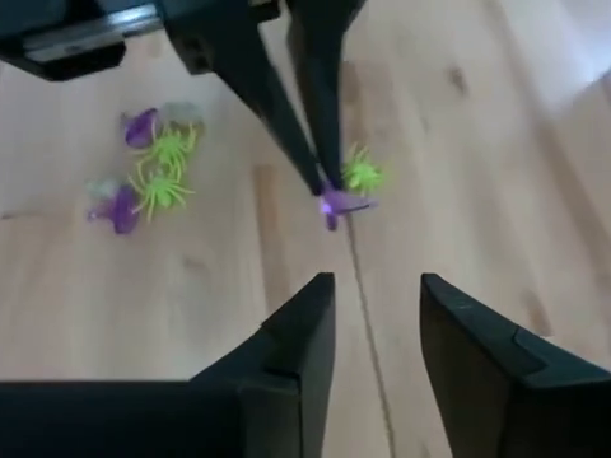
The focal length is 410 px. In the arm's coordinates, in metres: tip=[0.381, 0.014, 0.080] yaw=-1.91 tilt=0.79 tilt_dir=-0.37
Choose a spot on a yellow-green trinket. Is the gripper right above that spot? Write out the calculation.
Yellow-green trinket: at (362, 172)
Spot straight below the gripper: (364, 345)
Error right in the picture ≈ 0.000 m
Error up in the picture ≈ 0.088 m
Picture right, in the arm's axes = (cos(yaw), sin(yaw)) = (cos(-1.91), sin(-1.91)) = (-0.333, -0.943)
Picture up, in the arm's axes = (-sin(yaw), cos(yaw)) = (0.943, -0.333)
Move = error right × picture right + error up × picture up = 0.000 × (-0.333, -0.943) + 0.088 × (0.943, -0.333) = (0.083, -0.029) m
New position = tip + move = (0.381, 0.014) + (0.083, -0.029) = (0.464, -0.015) m
Distance to move = √(0.083² + (-0.029)²) = 0.088 m
Lined up (within 0.02 m)? 0.088 ≥ 0.02, so no
